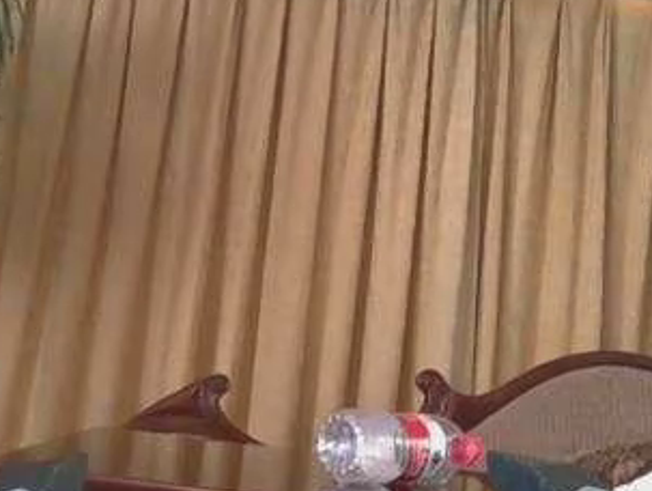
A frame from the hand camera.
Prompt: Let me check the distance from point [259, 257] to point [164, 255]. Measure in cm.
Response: 31

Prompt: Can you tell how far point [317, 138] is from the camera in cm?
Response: 283

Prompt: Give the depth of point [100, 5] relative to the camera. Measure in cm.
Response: 283

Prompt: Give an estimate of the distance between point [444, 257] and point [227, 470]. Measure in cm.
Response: 210

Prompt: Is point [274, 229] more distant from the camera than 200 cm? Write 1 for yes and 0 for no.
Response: 1

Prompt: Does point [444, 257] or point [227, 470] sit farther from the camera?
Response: point [444, 257]

